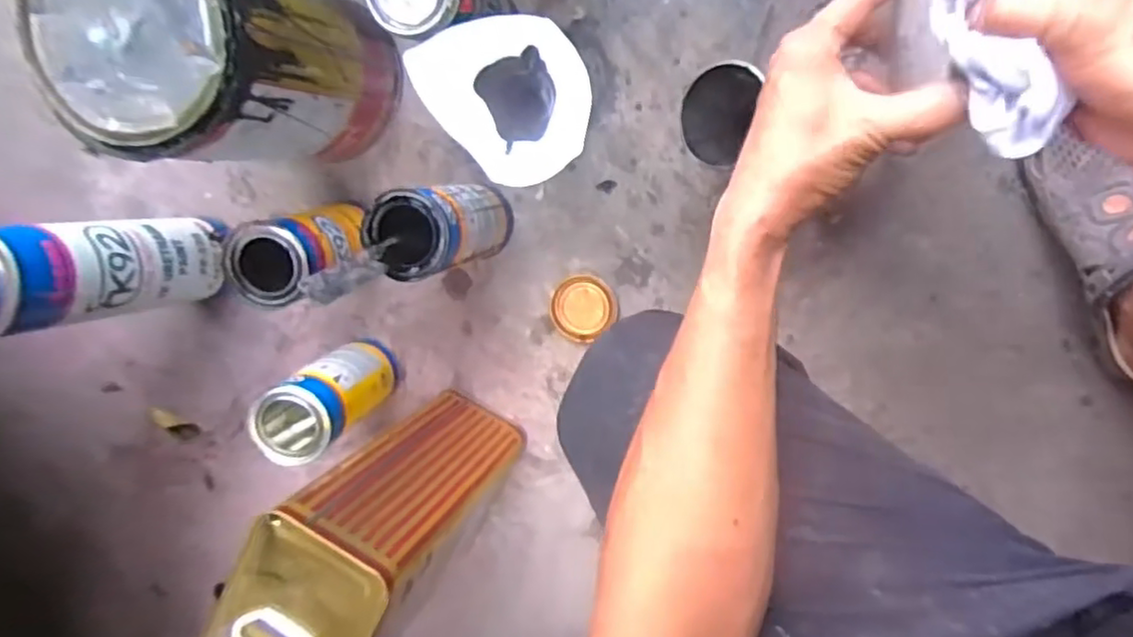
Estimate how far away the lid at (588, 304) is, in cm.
62.9
